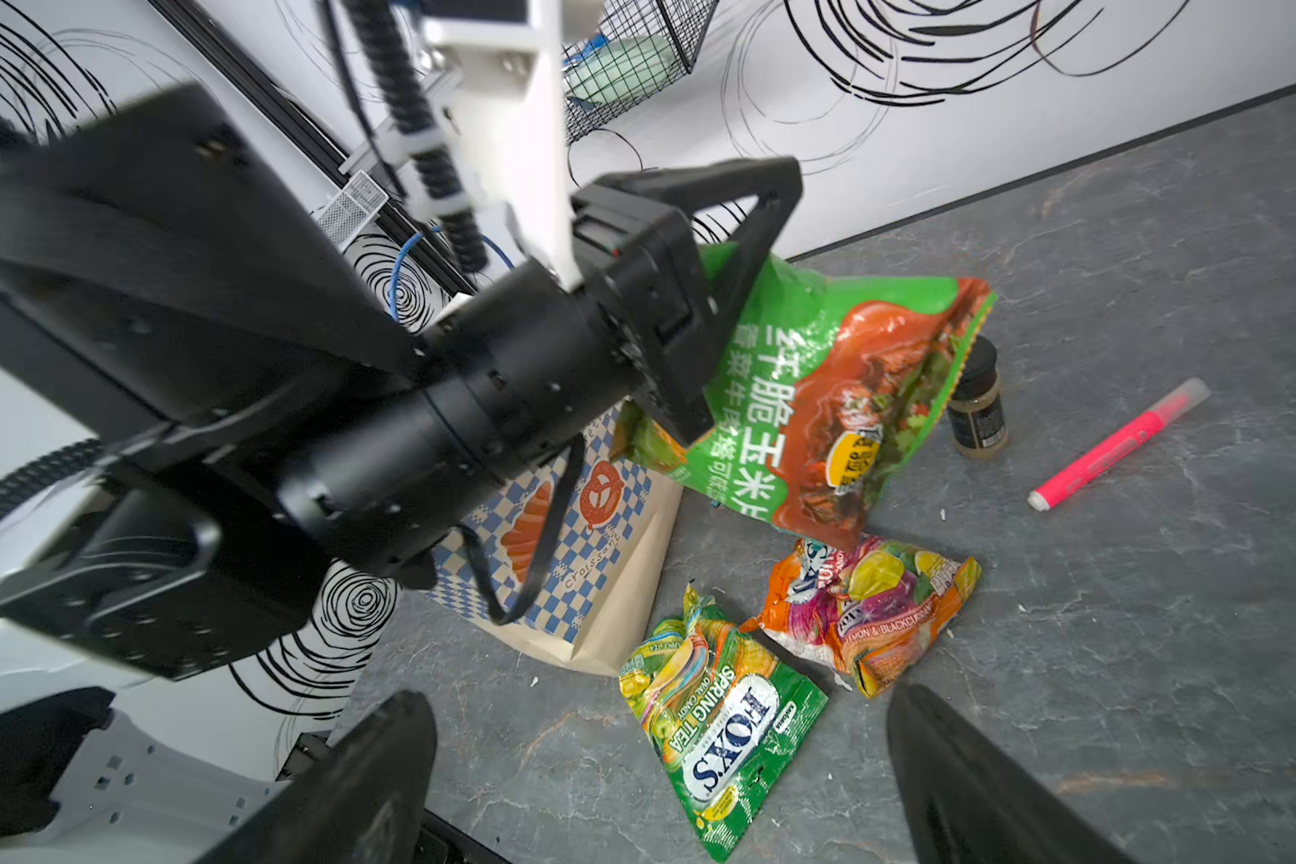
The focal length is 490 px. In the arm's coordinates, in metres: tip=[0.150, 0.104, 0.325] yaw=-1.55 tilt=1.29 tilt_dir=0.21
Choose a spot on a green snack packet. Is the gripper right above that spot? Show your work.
Green snack packet: at (725, 709)
Going straight down, the gripper lands at: (947, 855)
Gap right in the image ~ -0.121 m
Gap up in the image ~ 0.087 m
Image right, in the arm's axes = (cos(yaw), sin(yaw)) = (cos(-1.55), sin(-1.55)) = (0.021, -1.000)
Image up, in the arm's axes = (-sin(yaw), cos(yaw)) = (1.000, 0.021)
Move = gap right * image right + gap up * image up = -0.121 * (0.021, -1.000) + 0.087 * (1.000, 0.021) = (0.084, 0.123) m
New position = tip + move = (0.150, 0.104) + (0.084, 0.123) = (0.234, 0.227) m
Length of the move = sqrt(0.084**2 + 0.123**2) = 0.149 m
Lined up (within 0.02 m)? 0.149 >= 0.02, so no
